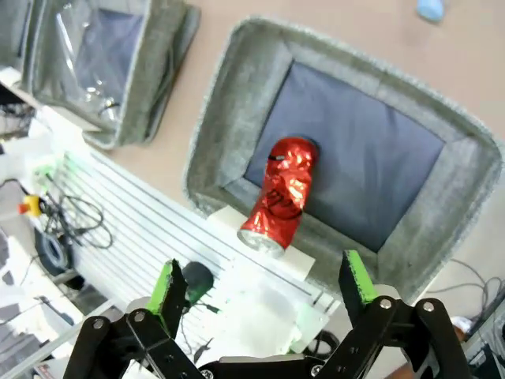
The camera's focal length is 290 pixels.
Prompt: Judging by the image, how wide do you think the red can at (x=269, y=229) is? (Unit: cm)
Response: 4.9

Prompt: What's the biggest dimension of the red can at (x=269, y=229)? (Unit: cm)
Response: 13.1

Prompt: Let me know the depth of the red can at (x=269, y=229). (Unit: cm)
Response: 29.8

